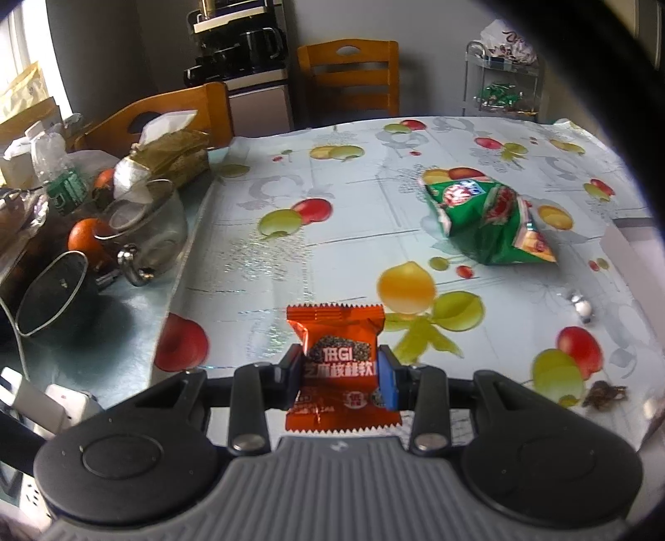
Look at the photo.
<question>Between the spot at pixel (381, 106) and the spot at pixel (348, 231), what's the distance? I need it in cm. Digits only.</question>
<answer>113.4</answer>
<question>Between the spot at pixel (331, 218) and the spot at pixel (392, 83), which is nearer the lens?</question>
<answer>spot at pixel (331, 218)</answer>
<question>At what distance from the camera does the spot at pixel (534, 280) appear? I need it in cm. Digits only.</question>
<answer>26.1</answer>
<question>I'd like to know the distance between the spot at pixel (392, 83) and the spot at pixel (331, 218). I need it in cm. Digits only.</question>
<answer>111.8</answer>
